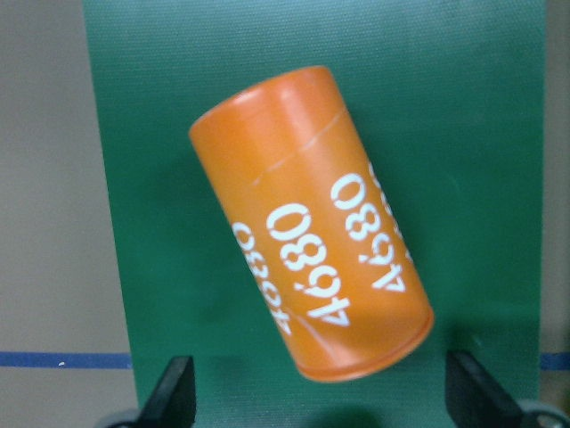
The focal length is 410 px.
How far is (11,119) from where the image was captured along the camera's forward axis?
0.737 feet

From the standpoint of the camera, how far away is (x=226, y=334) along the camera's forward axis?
0.509 feet

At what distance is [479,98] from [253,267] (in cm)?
8.9

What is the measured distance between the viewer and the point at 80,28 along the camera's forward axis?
21.2cm

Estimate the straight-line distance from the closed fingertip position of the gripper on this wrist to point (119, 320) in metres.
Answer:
0.131

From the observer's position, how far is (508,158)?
0.435 ft

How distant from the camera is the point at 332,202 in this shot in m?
0.111

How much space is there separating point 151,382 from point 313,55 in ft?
0.443

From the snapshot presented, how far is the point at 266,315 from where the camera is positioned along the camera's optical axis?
0.152m

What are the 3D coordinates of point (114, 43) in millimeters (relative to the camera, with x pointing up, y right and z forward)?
(58, -58, 140)

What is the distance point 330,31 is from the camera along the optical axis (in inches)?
5.25

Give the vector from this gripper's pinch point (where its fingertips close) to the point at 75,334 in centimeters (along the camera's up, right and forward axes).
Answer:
(-1.3, -13.5, 8.1)

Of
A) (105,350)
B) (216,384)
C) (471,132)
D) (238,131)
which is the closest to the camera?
(238,131)

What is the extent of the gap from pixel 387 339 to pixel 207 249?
7.1 centimetres

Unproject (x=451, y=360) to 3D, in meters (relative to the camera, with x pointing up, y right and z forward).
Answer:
(-0.050, 0.056, 0.140)

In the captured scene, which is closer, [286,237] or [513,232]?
[286,237]

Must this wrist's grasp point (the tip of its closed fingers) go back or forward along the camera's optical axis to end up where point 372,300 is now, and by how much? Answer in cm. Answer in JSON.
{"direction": "back", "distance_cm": 4.6}

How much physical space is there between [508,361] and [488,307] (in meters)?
0.021

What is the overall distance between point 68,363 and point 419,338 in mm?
216

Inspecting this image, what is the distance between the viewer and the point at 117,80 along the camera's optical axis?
0.143m

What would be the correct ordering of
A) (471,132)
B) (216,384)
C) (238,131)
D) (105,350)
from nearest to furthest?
(238,131), (471,132), (216,384), (105,350)

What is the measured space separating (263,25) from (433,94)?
0.060 m

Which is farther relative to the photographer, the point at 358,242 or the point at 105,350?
the point at 105,350

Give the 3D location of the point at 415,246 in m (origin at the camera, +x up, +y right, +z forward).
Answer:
(-0.011, 0.044, 0.141)

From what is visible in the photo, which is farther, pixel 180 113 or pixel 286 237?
pixel 180 113

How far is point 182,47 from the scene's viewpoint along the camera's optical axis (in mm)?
139

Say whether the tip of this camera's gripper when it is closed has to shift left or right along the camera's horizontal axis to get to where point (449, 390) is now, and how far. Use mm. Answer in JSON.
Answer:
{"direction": "right", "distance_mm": 44}
